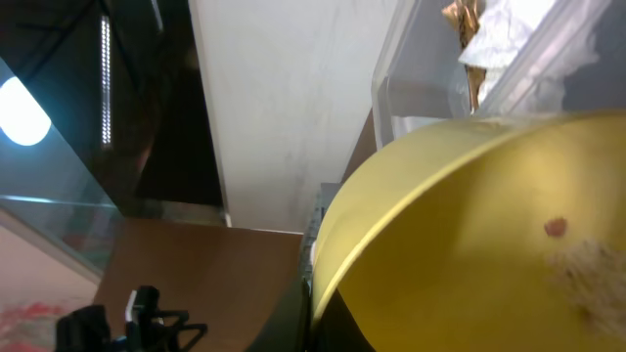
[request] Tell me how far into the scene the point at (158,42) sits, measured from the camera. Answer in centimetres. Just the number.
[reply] 68.5
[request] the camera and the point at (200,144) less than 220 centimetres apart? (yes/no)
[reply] yes
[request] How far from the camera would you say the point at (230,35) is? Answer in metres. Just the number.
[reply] 0.597
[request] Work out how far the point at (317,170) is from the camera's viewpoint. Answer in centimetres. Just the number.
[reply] 94.8
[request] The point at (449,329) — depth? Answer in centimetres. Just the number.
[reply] 13.4
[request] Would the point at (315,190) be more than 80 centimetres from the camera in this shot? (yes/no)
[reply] yes
